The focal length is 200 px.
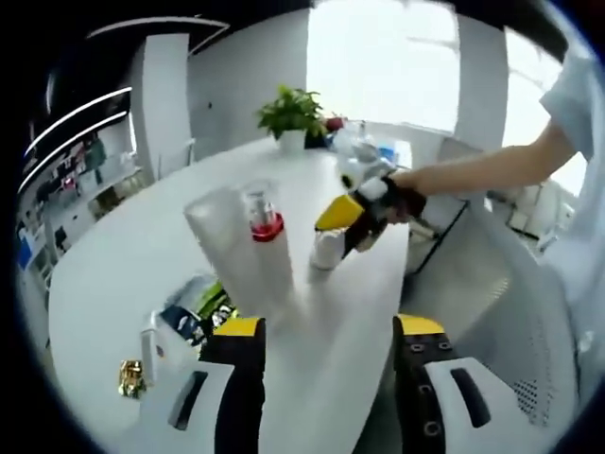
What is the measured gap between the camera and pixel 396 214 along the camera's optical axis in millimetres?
249

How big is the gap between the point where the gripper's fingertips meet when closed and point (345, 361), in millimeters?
125

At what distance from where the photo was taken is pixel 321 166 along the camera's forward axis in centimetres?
76.7

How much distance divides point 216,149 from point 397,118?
2597mm

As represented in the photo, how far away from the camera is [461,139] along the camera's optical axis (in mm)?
1565

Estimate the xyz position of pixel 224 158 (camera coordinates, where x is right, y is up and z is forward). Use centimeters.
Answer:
(-55.9, 42.8, 100.2)

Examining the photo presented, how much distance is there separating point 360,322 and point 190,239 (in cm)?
38.7

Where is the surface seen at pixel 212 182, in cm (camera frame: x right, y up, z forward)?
(-42.6, 19.7, 68.0)

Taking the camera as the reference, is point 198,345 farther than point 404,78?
No

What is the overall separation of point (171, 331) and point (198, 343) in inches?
2.22

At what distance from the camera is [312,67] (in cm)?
170.5

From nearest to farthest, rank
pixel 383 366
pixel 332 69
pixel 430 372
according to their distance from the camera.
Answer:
pixel 430 372, pixel 383 366, pixel 332 69

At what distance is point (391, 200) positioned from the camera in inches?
8.90

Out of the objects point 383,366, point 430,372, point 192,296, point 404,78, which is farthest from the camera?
point 404,78

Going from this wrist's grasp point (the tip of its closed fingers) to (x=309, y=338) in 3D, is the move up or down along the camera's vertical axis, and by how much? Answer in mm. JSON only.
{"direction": "down", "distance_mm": 79}

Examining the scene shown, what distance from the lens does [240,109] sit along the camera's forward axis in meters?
2.175

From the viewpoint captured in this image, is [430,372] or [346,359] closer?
[430,372]

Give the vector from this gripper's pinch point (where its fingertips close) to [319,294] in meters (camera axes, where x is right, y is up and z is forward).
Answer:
(-0.001, -0.039, 0.155)

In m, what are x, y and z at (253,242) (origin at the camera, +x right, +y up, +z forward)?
(-0.061, -0.009, 0.175)

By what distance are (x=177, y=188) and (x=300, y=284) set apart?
72.5 centimetres

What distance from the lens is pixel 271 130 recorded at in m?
0.850

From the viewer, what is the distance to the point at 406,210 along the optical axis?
25.2 centimetres

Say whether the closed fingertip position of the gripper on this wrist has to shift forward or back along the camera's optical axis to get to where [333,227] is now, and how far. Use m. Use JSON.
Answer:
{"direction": "forward", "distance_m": 0.055}

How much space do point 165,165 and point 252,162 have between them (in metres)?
0.571

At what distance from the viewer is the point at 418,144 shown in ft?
5.933

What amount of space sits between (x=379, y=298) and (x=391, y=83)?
2.217m

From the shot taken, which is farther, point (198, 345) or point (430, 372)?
point (198, 345)
